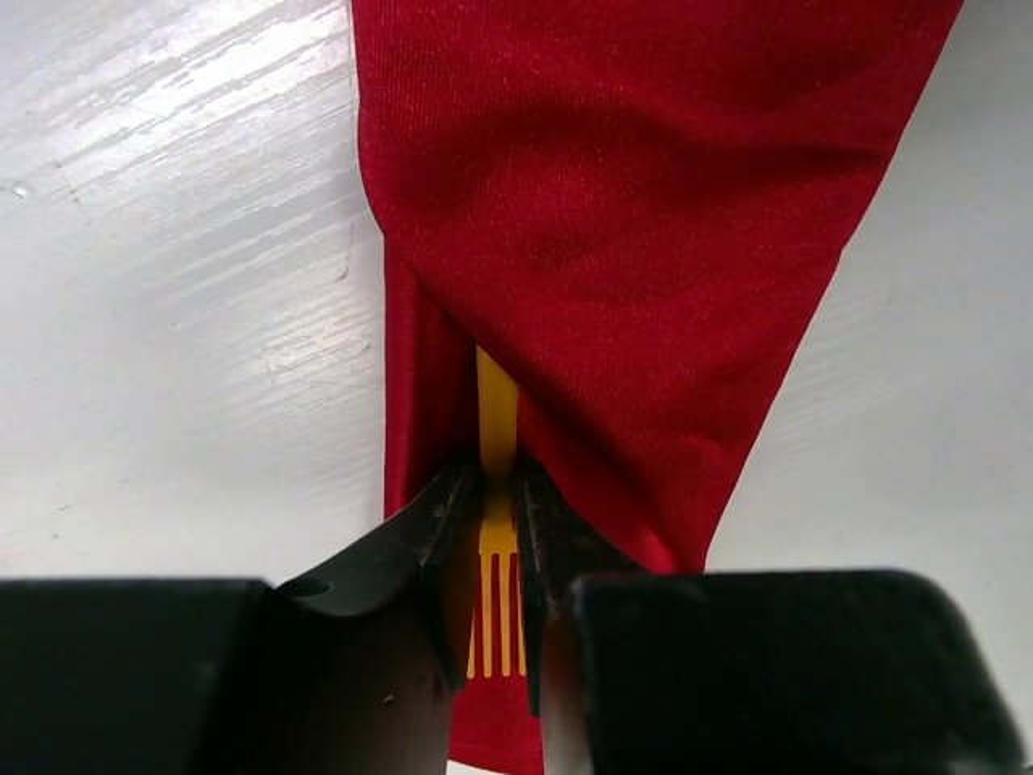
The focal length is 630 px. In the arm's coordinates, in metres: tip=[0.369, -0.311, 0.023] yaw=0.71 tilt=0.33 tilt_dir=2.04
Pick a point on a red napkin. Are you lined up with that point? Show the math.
Red napkin: at (622, 189)
Where the gripper would land: (496, 465)
Error right in the image ≈ 0.025 m
Error up in the image ≈ 0.063 m
Image right, in the arm's axes = (cos(yaw), sin(yaw)) = (cos(0.71), sin(0.71)) = (0.758, 0.652)
Image up, in the arm's axes = (-sin(yaw), cos(yaw)) = (-0.652, 0.758)
Move = error right · image right + error up · image up = 0.025 · (0.758, 0.652) + 0.063 · (-0.652, 0.758) = (-0.022, 0.064) m
Target = tip + move = (0.369, -0.311) + (-0.022, 0.064) = (0.347, -0.247) m
Length of the move = √((-0.022)² + 0.064²) = 0.068 m
Lined up (within 0.02 m)? 0.068 ≥ 0.02, so no
